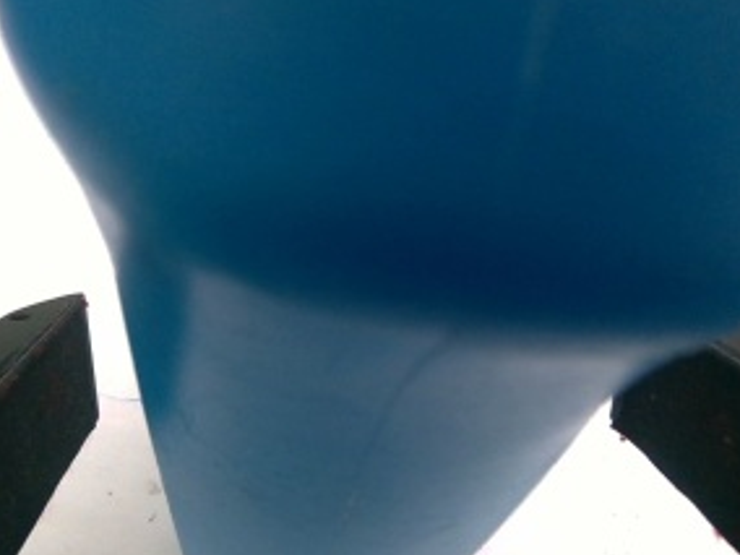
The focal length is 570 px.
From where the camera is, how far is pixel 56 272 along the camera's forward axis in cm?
19.4

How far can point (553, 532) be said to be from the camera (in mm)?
171

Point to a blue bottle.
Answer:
(373, 363)

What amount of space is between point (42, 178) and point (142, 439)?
12.6 centimetres

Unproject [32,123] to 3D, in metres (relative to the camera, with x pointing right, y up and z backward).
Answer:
(-0.152, 0.070, -0.239)

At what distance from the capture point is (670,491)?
0.186m

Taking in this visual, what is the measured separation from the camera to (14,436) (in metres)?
0.062

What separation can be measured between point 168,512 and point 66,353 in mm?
96

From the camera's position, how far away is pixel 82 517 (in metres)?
0.147

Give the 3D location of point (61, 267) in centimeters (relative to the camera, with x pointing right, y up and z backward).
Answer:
(-11.4, 0.4, -19.6)

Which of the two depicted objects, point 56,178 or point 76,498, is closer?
point 76,498

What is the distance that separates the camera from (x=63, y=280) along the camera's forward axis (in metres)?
0.193

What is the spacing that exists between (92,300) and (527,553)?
16.0cm

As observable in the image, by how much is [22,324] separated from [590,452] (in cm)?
17.3

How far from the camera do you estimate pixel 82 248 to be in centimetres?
20.3

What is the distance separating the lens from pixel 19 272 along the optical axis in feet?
0.628
